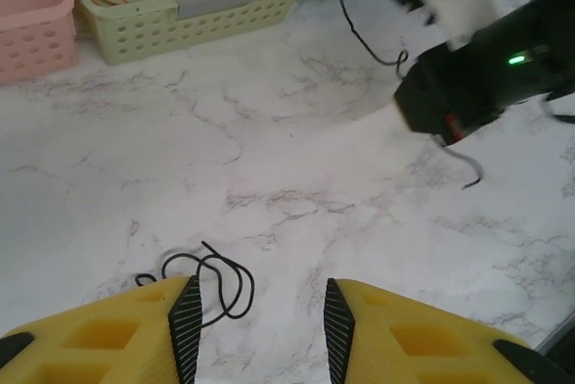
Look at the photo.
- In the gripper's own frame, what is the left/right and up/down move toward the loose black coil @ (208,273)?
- Left 47 mm / down 148 mm.
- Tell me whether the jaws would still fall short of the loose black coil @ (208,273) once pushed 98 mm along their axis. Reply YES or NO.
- YES.
